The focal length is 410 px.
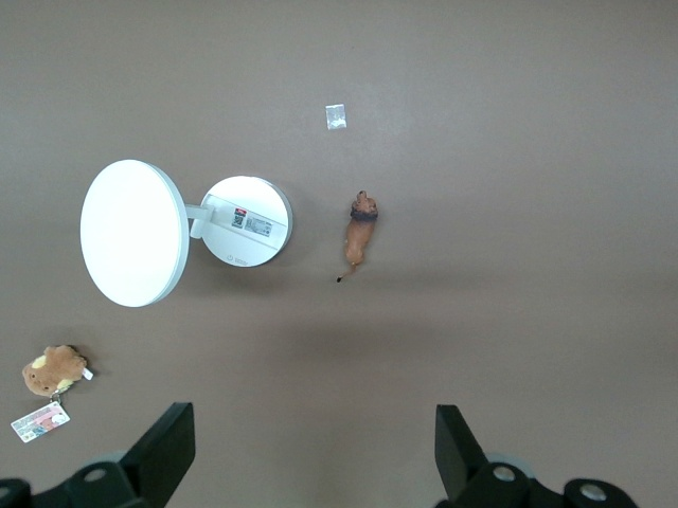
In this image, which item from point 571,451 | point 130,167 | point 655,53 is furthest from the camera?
point 571,451

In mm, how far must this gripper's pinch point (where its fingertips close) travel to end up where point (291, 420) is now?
481

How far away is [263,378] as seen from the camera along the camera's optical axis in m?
0.596

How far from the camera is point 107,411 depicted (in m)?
0.615

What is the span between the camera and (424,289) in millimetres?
564

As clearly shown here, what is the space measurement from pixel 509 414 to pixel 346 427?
23.6 cm

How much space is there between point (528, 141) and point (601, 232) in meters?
0.158

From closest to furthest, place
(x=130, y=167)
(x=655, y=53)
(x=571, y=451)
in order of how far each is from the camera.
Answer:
(x=130, y=167) < (x=655, y=53) < (x=571, y=451)

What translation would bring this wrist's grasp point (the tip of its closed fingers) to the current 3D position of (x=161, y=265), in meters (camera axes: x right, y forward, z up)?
(-0.126, 0.144, 0.057)

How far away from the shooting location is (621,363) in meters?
0.572

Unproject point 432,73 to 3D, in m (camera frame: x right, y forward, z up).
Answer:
(0.114, 0.515, 0.233)

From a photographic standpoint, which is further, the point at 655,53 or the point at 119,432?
the point at 119,432

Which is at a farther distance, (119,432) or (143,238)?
(119,432)

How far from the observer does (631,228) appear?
0.539m

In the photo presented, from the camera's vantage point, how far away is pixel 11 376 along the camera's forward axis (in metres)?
0.611

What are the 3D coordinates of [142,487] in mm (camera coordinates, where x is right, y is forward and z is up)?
(-56, 113, -64)

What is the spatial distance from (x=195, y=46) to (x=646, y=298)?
686mm

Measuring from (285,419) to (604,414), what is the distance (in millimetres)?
462

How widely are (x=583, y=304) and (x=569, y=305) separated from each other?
1.9 cm

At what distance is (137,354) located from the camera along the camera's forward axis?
597 mm

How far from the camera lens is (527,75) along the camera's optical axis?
1.678 feet

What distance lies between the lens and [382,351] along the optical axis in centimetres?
58.2

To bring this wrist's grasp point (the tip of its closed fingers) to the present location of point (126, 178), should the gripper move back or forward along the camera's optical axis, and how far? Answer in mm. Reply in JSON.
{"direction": "forward", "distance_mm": 153}

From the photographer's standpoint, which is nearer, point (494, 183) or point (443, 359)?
point (494, 183)

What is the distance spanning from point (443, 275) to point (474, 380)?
0.161 m

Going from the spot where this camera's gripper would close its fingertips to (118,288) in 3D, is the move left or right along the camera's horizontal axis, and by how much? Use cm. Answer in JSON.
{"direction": "left", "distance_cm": 16.9}

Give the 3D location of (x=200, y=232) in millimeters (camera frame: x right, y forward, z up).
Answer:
(-154, 446, 29)
